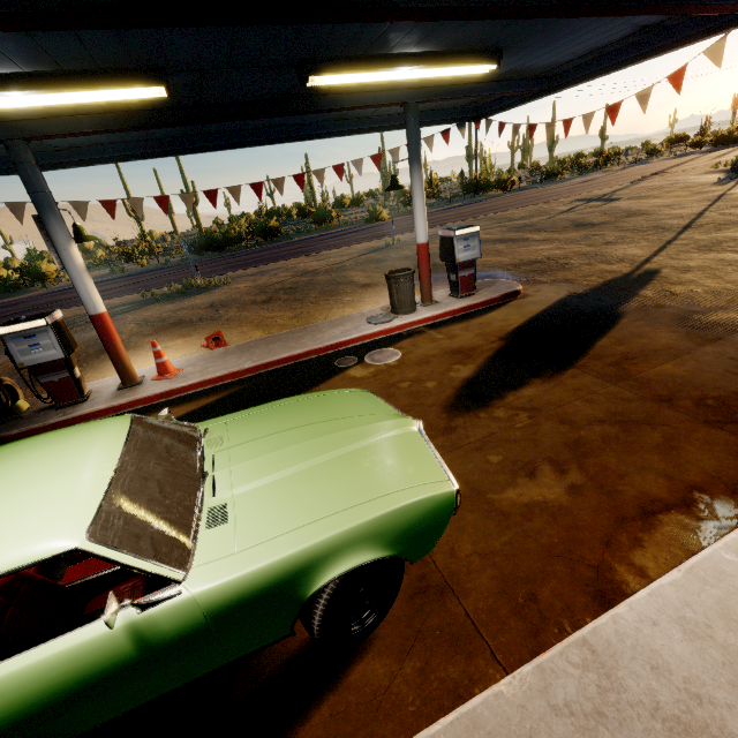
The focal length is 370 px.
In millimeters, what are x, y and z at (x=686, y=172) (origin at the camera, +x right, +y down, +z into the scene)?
(20864, -12912, 24234)

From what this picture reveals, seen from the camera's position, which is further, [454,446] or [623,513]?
[454,446]

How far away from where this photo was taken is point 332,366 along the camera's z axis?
671 centimetres

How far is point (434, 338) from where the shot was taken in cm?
718

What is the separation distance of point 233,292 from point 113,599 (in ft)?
40.9

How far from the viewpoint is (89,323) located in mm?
12148

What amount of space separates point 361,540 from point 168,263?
2766cm

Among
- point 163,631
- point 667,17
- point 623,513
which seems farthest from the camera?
point 667,17

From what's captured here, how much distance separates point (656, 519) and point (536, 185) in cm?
3895

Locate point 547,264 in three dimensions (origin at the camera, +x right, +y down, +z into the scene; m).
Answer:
(5.19, -3.04, 10.76)

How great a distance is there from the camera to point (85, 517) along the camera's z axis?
6.55ft

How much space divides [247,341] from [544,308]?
639 cm

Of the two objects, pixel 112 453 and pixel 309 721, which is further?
pixel 112 453

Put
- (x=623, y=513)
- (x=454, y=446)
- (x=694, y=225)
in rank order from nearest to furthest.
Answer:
(x=623, y=513)
(x=454, y=446)
(x=694, y=225)

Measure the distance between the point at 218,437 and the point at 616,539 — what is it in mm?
3421

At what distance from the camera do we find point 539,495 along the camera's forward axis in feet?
11.3

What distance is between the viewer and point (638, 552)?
280 cm

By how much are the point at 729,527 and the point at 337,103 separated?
758cm

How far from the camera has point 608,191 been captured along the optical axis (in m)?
21.5

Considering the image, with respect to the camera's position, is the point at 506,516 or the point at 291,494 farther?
the point at 506,516

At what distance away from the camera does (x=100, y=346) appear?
382 inches

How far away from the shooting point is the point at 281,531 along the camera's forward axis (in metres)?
2.24

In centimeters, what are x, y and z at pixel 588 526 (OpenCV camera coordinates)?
(185, 133, 311)
